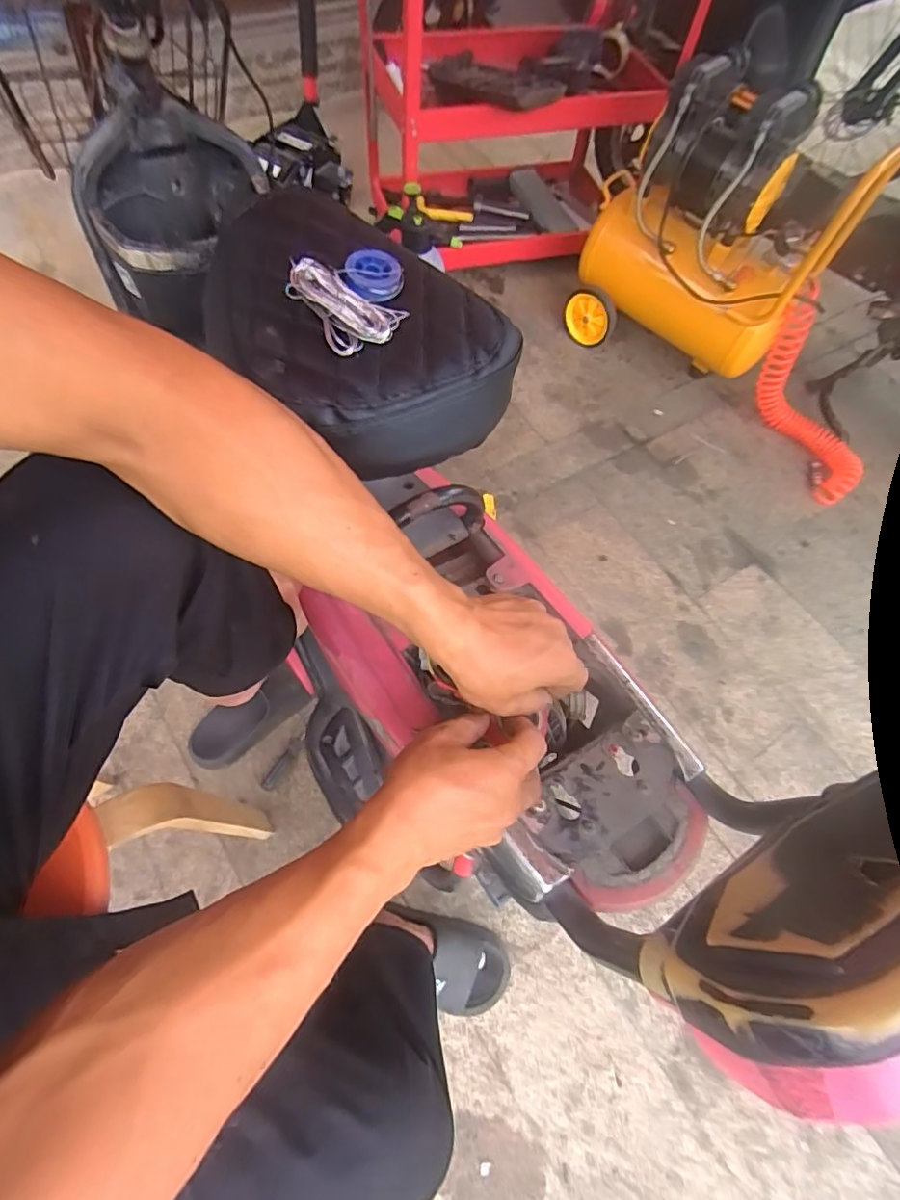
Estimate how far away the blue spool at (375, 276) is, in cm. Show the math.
Endpoints: (339, 274), (403, 274)
Real span ~ 4.4 cm
Span in pixels = 403 - 339 = 64 px
Focal length ~ 540 px
Depth = focal length * real span / span in pixels = 540 * 4.4 / 64 = 37.1 cm
